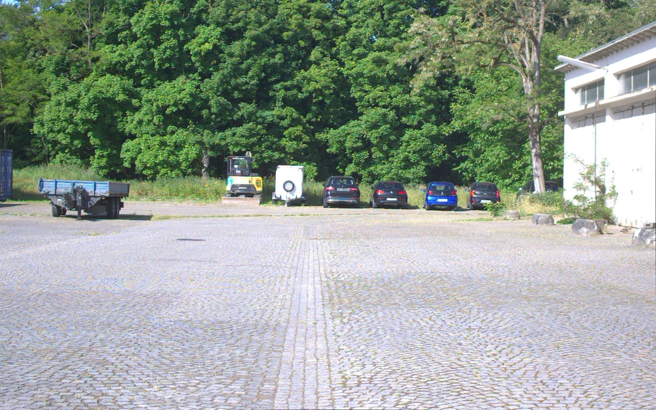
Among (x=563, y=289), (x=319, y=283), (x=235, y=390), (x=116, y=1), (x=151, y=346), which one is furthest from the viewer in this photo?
(x=116, y=1)

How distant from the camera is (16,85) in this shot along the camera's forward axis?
76177 mm

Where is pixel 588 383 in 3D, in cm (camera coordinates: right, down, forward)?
(193, 134, 861)

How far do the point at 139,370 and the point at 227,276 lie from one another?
28.5 ft

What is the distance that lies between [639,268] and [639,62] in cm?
1670

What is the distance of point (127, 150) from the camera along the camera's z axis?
241 ft

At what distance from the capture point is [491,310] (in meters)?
13.4

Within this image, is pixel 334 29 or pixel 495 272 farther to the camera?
pixel 334 29

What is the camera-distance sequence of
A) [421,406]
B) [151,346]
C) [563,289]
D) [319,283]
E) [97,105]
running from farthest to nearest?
[97,105], [319,283], [563,289], [151,346], [421,406]

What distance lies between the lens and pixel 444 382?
348 inches

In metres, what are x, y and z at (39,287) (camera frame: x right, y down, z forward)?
(-3.80, 1.15, 15.57)

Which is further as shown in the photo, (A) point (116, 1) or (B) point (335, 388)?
(A) point (116, 1)

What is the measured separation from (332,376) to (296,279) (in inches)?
343

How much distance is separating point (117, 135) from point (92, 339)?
63.1 meters

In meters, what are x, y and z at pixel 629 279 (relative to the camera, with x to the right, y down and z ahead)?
(4.51, 1.16, 17.39)

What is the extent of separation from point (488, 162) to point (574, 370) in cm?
6346

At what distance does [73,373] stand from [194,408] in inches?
58.1

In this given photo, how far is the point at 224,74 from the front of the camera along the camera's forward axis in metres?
71.5

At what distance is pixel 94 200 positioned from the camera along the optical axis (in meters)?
41.8

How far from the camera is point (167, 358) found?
9.87m

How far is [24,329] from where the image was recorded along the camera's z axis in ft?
37.3

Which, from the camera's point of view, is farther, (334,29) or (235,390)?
(334,29)

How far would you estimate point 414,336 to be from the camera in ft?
37.7
